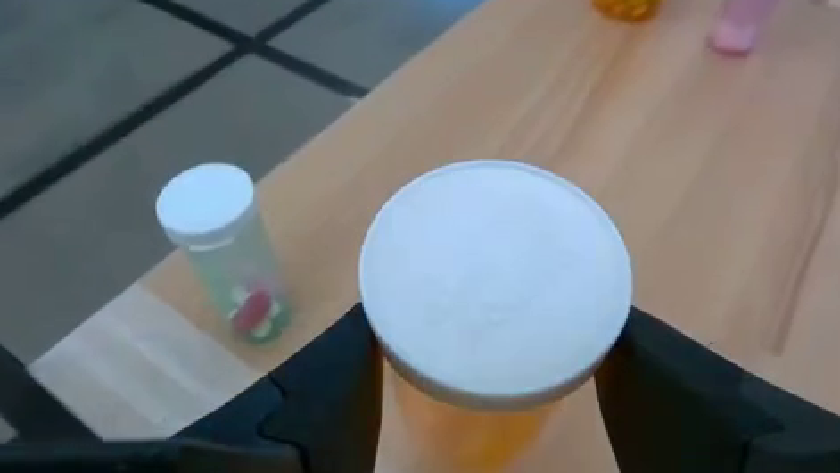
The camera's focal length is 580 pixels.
How far from the camera would you say the white cap at (493, 270) is? Round it. Answer: 0.09 m
The white cap at (493, 270) less wide than 0.02 m? Yes or no? Answer: no
